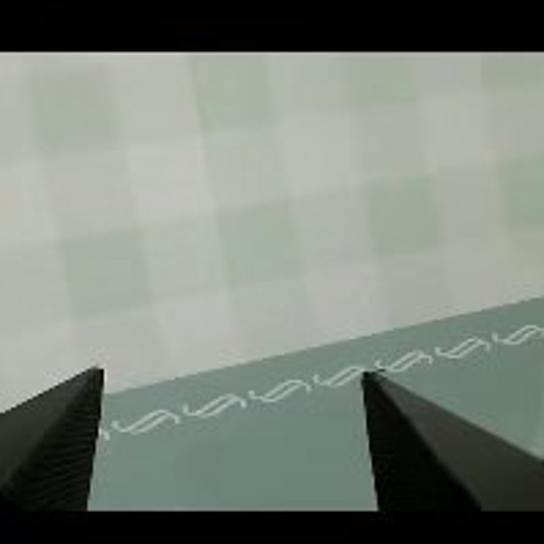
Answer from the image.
In terms of distance to the camera, which is greater: pixel x=88, y=340 or pixel x=501, y=266?
Answer: pixel x=501, y=266
I'm wondering how far pixel x=88, y=340 is from pixel x=468, y=411. Report lengths in m.
Answer: 0.207
is the camera less than 0.8 m away from pixel x=436, y=179
Reply YES or NO.
Answer: YES
Give me the range from the camera to pixel x=468, y=411. Report lengths in m.
Answer: 0.363
